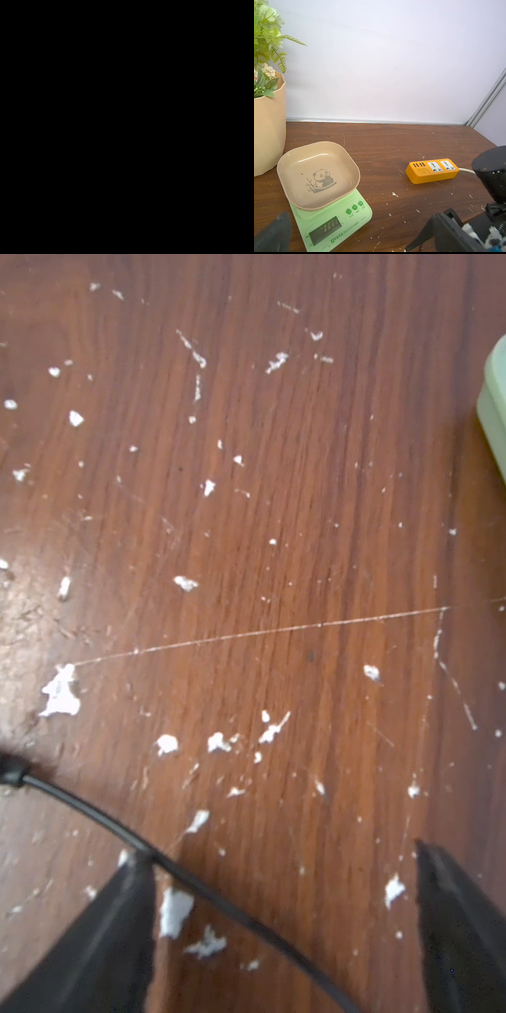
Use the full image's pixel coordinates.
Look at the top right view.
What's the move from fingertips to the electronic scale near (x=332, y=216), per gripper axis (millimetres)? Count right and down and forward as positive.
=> [-52, +165, +115]
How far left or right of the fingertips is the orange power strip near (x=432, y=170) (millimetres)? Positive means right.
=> +204
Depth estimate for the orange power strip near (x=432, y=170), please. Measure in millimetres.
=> 413
